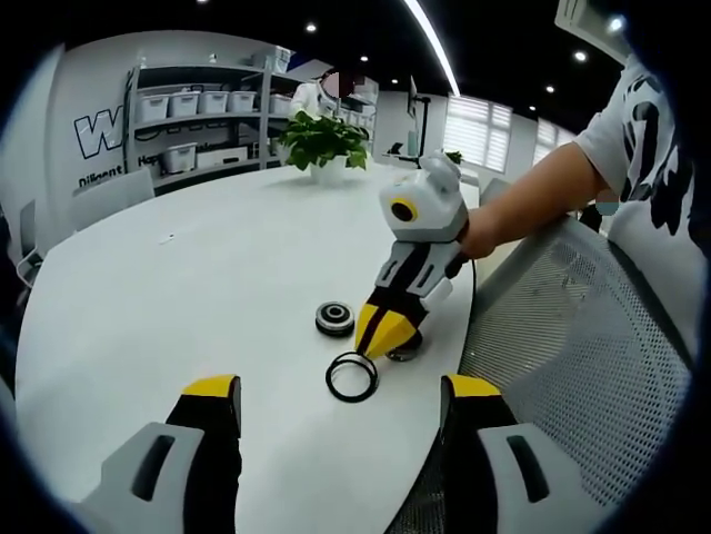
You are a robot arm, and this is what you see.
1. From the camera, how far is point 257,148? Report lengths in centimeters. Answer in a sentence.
In this image, the depth of point 257,148 is roughly 238.9 centimetres.
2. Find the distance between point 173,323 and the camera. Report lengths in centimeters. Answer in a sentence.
The range from the camera to point 173,323 is 22.7 centimetres.
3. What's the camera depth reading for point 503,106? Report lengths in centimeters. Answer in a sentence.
The depth of point 503,106 is 337.0 centimetres.
